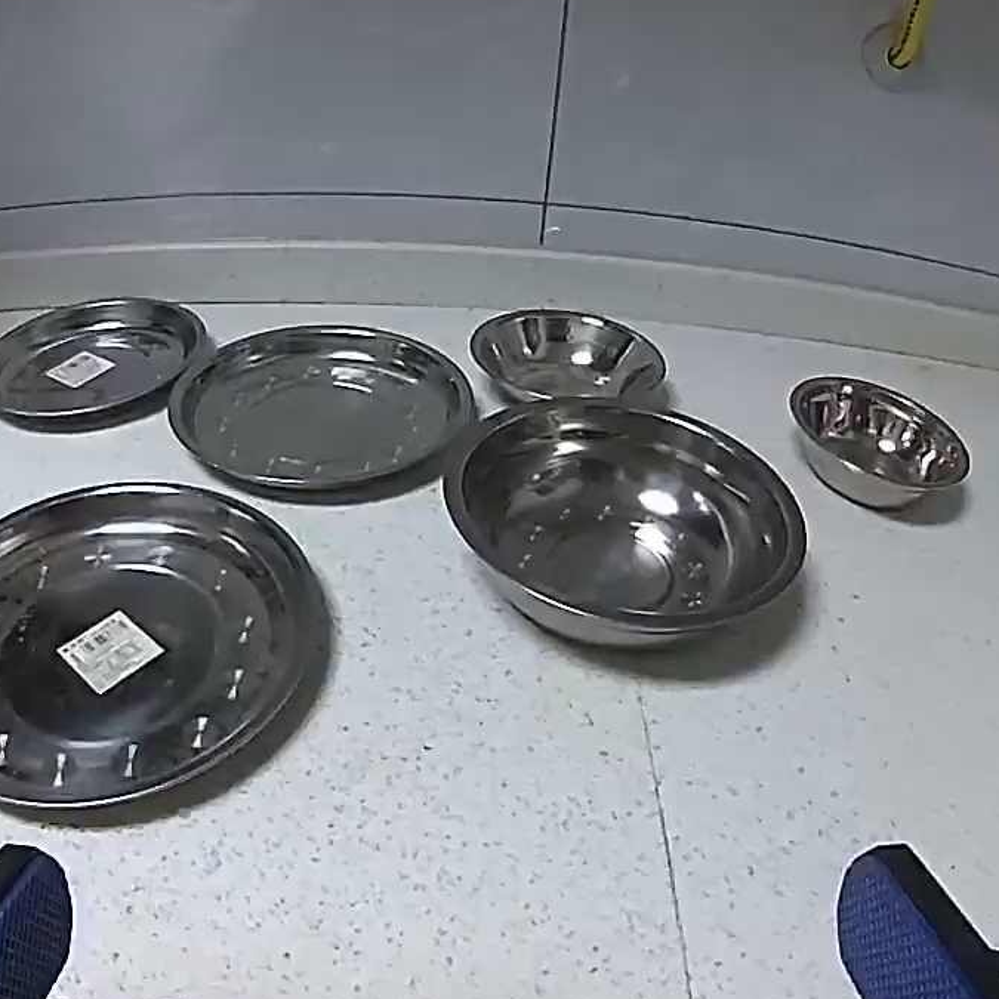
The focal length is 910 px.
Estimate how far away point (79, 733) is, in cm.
36.6
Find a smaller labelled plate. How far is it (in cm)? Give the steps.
Location: (295, 409)
Endpoints: (169, 410), (477, 410)
Apparent size = 477 - 169 = 308 px
Physical size ≈ 18.9 cm
Distance from the camera = focal length · physical size / apparent size = 910 · 18.9 / 308 = 55.8 cm
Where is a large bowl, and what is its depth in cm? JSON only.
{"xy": [616, 523], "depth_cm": 48.7}
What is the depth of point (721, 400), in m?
0.601
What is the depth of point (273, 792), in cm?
35.4
